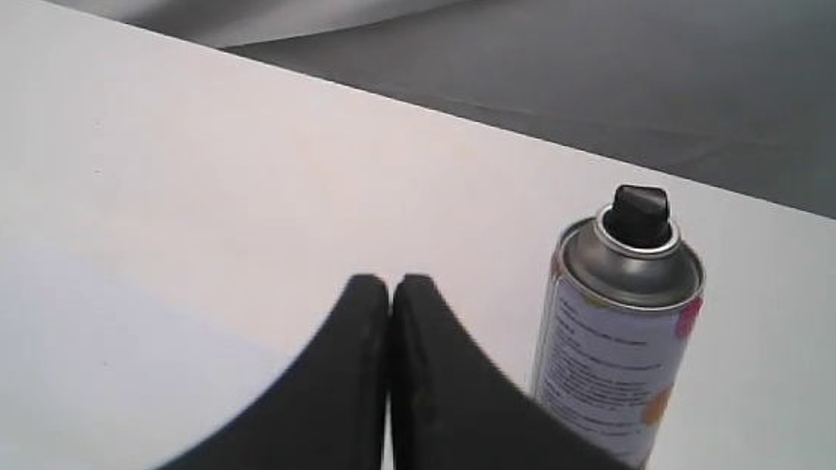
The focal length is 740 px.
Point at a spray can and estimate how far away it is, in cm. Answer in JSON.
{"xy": [621, 348], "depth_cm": 28.9}
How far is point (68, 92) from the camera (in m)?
0.681
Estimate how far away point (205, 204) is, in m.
0.546
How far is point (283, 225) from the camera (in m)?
0.528
